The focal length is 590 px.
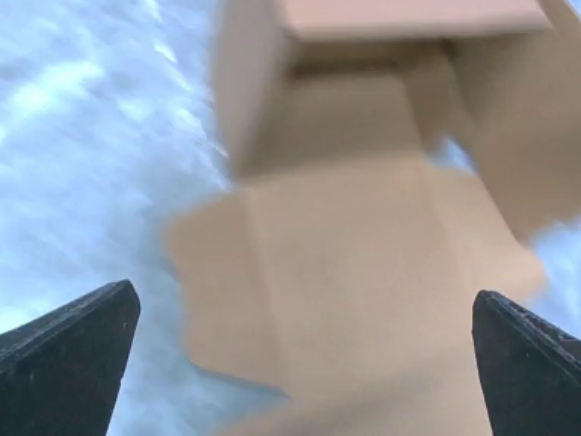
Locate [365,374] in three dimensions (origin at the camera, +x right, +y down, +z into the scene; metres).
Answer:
(0.035, 0.072, 0.268)

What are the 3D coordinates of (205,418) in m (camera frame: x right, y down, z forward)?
(-0.035, 0.083, 0.244)

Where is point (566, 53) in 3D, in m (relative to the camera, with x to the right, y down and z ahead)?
(0.115, -0.069, 0.240)

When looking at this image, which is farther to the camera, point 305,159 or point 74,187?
point 305,159

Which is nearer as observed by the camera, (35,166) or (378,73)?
(35,166)

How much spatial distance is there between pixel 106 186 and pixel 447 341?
175 millimetres

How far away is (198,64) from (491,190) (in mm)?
167

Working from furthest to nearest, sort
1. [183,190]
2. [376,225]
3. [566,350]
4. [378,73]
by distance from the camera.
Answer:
[378,73]
[376,225]
[183,190]
[566,350]

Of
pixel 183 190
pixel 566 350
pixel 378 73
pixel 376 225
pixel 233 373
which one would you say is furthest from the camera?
pixel 378 73

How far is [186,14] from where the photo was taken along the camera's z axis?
0.997 ft

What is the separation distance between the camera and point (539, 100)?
0.26 m

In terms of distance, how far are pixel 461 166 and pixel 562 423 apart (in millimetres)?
243

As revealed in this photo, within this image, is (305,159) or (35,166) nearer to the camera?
(35,166)

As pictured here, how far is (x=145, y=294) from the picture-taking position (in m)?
0.25

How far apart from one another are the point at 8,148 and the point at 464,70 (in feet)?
0.71

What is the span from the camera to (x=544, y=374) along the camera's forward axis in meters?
0.10

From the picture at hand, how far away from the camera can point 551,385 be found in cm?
9.5

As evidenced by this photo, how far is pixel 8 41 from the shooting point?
0.27 m

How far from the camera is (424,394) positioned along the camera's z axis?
0.27 meters

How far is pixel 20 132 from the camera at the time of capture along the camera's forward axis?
262mm

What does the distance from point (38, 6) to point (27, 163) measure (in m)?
0.08

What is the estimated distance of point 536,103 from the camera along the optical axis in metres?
0.26

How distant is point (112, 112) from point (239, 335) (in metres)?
0.12
